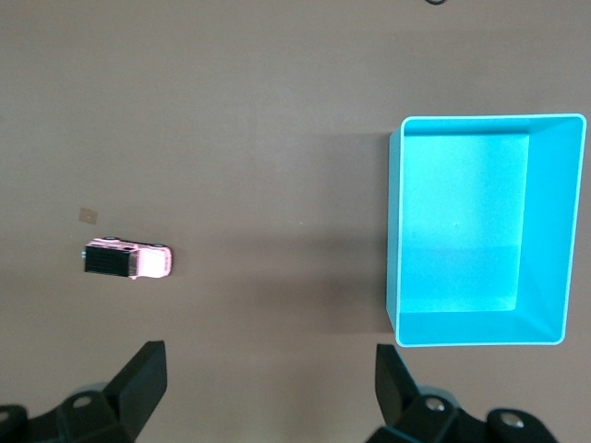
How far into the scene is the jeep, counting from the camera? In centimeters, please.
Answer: 52.2 centimetres.
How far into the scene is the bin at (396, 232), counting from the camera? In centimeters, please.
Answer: 50.0 centimetres.
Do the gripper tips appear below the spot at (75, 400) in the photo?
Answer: No.
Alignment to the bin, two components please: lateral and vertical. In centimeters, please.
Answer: 15.2 centimetres right, 0.8 centimetres up.
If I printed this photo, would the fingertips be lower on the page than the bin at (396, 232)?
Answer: Yes.
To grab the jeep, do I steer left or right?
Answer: Left.
